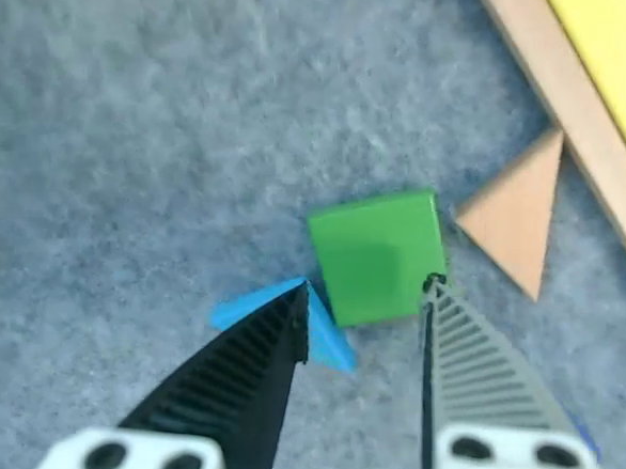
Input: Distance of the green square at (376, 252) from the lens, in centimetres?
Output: 13.4 centimetres
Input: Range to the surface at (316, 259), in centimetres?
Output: 14.8 centimetres
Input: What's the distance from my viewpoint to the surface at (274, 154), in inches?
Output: 5.5 inches
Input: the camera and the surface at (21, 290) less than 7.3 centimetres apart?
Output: no
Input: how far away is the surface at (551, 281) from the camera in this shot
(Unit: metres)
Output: 0.140 metres
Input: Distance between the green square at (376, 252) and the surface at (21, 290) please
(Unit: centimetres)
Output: 12.2 centimetres
